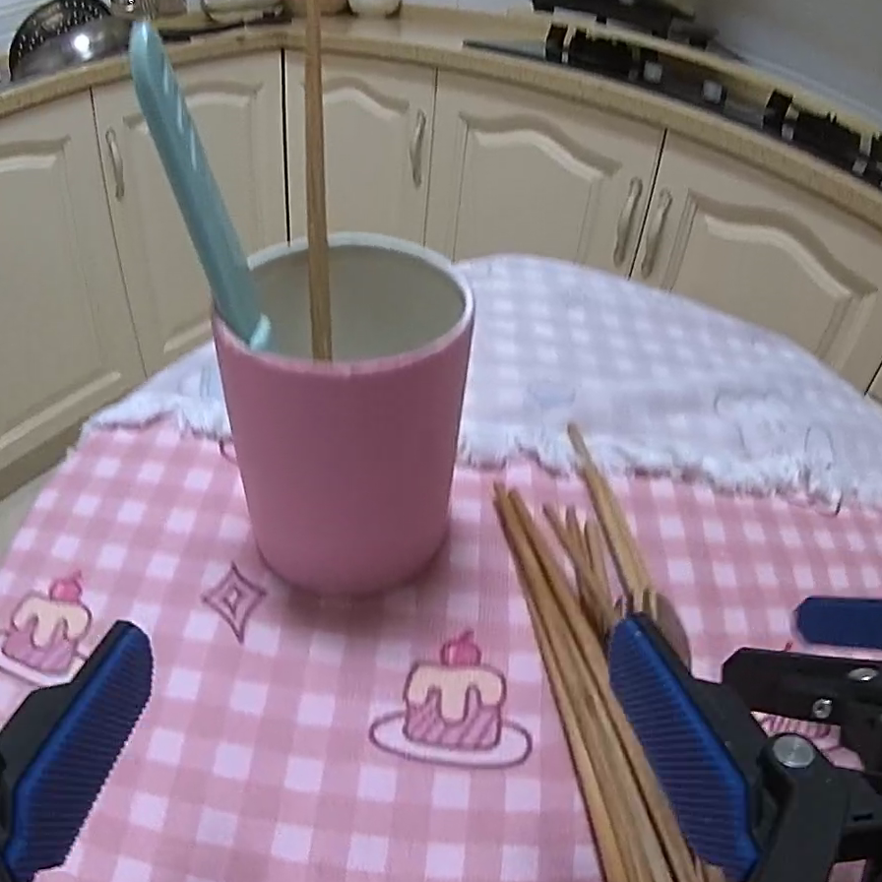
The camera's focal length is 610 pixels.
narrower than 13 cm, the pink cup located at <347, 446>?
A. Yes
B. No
A
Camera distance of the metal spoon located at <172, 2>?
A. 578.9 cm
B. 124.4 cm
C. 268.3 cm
B
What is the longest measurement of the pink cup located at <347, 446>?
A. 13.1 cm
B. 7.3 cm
A
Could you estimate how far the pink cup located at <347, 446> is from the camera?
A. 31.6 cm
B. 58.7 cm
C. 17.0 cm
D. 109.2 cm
C
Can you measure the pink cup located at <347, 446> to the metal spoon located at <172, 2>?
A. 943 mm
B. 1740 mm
B
